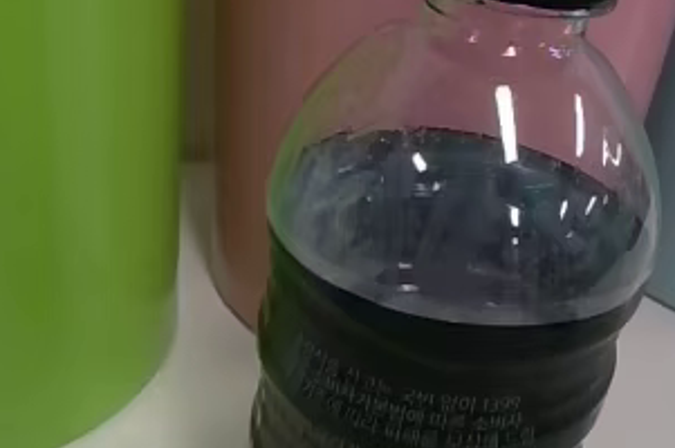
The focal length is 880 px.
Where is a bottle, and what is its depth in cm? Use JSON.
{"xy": [460, 243], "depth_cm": 13.0}
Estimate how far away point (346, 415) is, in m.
0.146
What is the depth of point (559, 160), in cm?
13.5
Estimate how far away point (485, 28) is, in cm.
13.1
